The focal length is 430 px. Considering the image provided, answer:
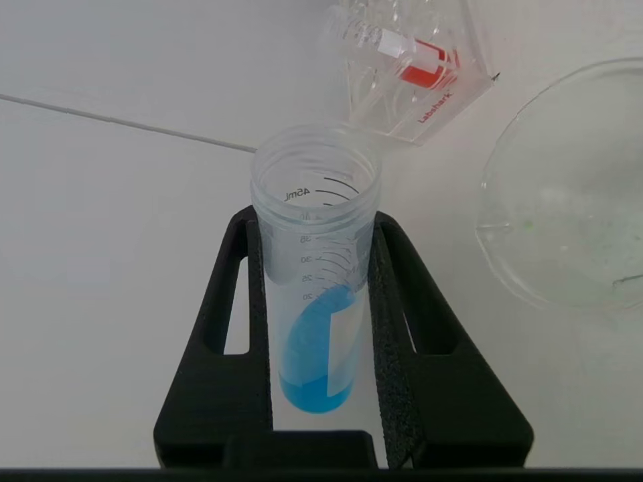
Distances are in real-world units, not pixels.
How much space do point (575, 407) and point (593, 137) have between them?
15.8cm

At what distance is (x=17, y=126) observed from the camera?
340 millimetres

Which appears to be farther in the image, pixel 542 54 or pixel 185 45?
pixel 185 45

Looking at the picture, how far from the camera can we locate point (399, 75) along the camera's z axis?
315 millimetres

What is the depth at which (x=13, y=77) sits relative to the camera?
348mm

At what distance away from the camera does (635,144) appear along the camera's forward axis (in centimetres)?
25.3

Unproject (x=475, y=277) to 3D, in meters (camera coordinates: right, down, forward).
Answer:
(0.117, 0.028, 0.346)

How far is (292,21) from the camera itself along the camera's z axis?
0.55m

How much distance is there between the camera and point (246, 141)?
43.8 cm

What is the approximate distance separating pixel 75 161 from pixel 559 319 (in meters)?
0.38

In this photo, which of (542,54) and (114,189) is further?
(114,189)

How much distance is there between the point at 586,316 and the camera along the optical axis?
26.5 cm

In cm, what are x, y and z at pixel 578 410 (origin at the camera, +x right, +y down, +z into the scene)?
(14.5, 9.7, 26.1)

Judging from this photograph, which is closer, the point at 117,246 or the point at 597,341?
the point at 597,341

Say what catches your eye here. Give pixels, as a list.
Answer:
- tube (315, 268)
- beaker (597, 188)

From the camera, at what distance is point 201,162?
406mm

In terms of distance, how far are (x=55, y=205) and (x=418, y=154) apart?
32.5cm

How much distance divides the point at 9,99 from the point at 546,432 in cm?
47.7
